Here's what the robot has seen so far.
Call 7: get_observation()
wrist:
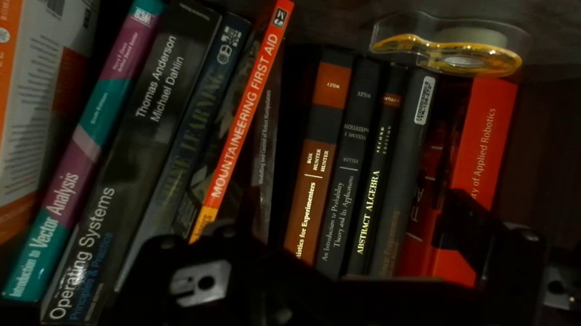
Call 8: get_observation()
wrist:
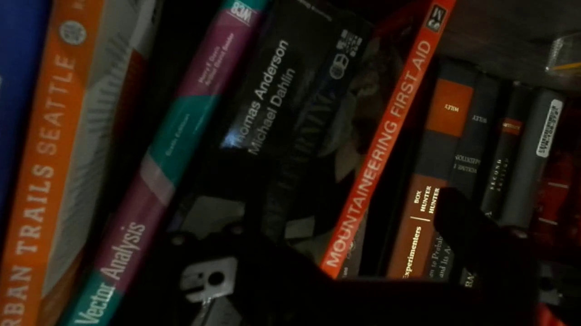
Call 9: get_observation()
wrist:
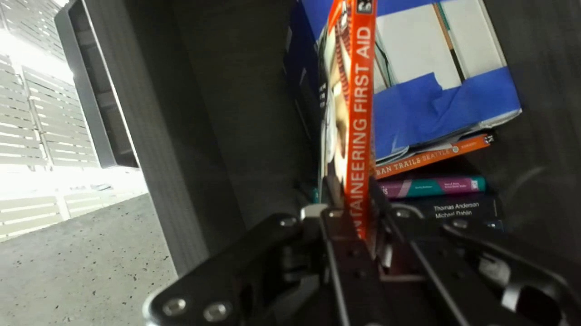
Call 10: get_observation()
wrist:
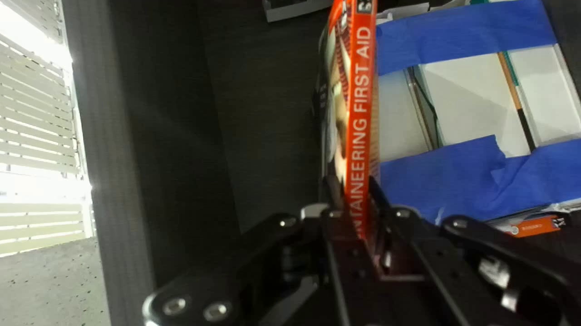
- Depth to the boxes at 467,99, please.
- 28.2 cm
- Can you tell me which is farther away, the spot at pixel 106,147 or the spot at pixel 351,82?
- The spot at pixel 106,147
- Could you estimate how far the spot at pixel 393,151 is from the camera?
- 29.3 cm
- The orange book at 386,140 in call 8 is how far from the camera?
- 15.9 cm
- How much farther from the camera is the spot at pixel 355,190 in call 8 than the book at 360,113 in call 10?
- 2.6 cm
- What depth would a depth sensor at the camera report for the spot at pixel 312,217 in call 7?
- 29.6 cm
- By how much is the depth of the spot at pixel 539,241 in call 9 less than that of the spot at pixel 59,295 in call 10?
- 26.2 cm
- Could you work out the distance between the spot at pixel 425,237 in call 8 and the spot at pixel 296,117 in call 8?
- 13.4 cm
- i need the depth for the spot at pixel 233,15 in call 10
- 54.2 cm
